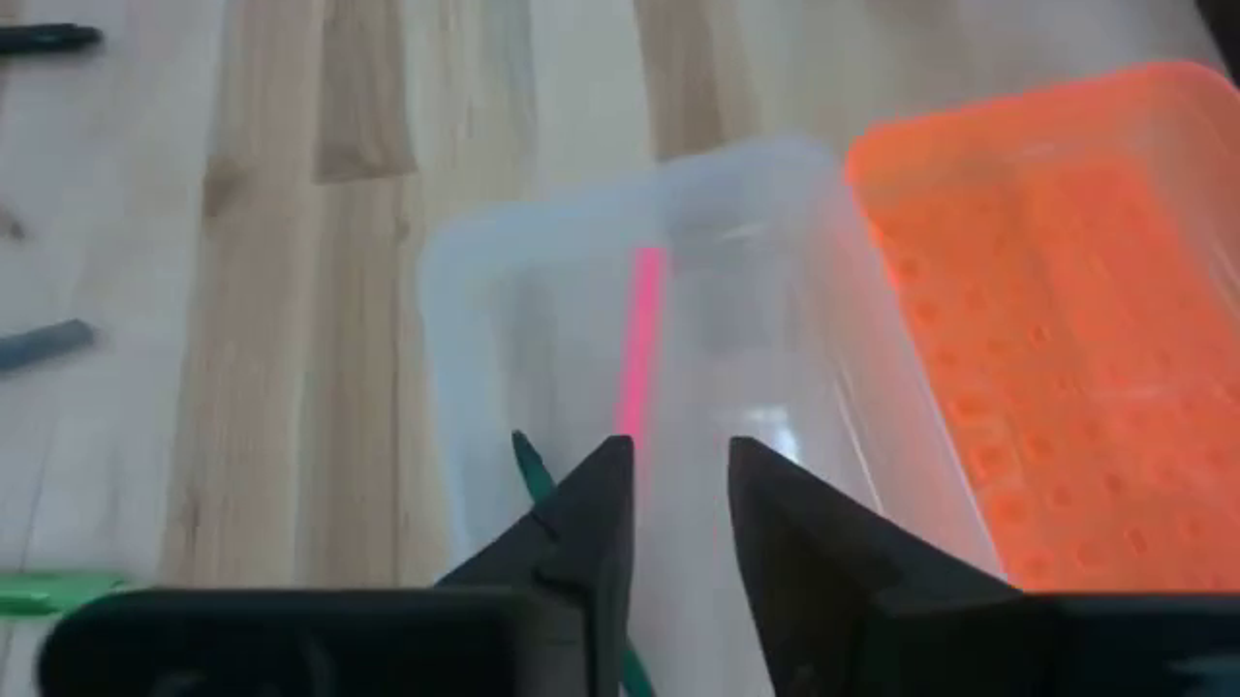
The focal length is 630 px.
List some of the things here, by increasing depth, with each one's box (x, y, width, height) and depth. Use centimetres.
- bright green pen: [0, 571, 138, 50], 19.0 cm
- orange plastic basket: [849, 64, 391, 527], 21.8 cm
- clear plastic container: [417, 141, 581, 556], 21.8 cm
- black pen: [0, 23, 103, 33], 25.9 cm

